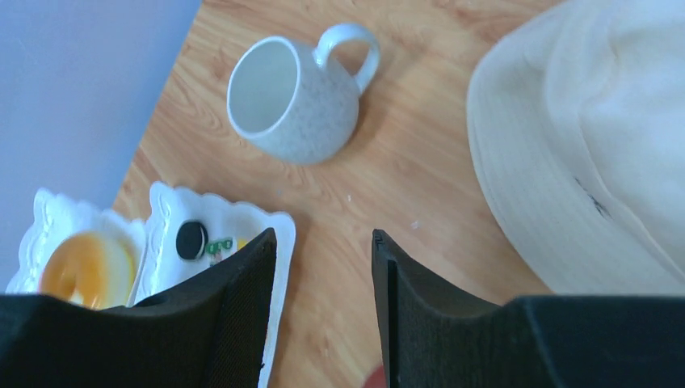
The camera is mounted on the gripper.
Given the round orange pastry at pixel (86,278) and the white mug at pixel (296,103), the object more distant from the gripper's fingertips is the round orange pastry.
Taking the round orange pastry at pixel (86,278) as reference, the handle at pixel (343,32) appears on the right side in the photo.
Sliding the white mug at pixel (296,103) over to the handle at pixel (343,32) would move it in the image in this vertical direction: up.
